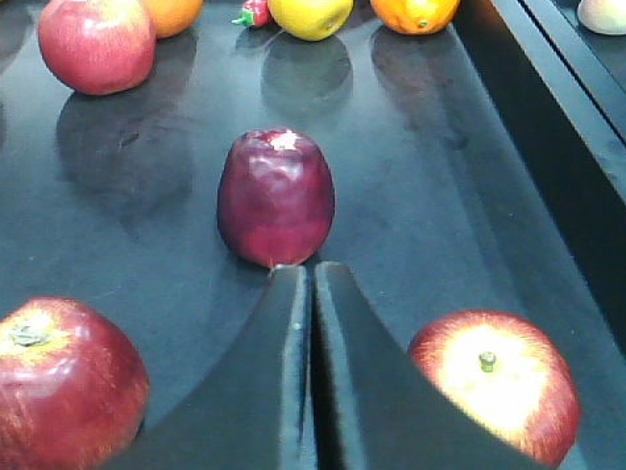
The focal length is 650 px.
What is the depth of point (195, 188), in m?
0.48
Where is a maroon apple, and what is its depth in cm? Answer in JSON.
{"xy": [276, 198], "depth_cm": 37.7}
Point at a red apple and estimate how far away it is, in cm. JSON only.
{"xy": [57, 375], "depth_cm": 27.0}
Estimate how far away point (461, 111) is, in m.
0.58
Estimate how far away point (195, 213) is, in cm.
46.3
